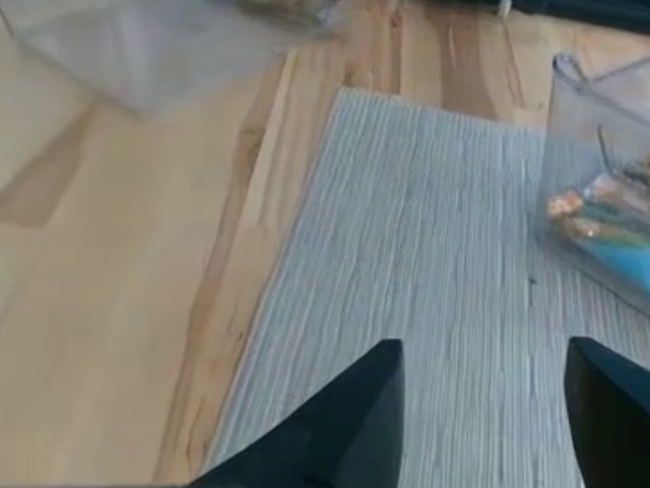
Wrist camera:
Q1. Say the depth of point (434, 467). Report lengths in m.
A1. 0.247m

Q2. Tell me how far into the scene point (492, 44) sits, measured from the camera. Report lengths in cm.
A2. 51.1cm

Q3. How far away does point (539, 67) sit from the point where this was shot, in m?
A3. 0.493m

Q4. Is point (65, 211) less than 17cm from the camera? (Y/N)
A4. N

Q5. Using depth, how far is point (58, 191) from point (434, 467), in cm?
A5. 24.8cm

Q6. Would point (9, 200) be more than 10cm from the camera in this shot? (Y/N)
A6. Y

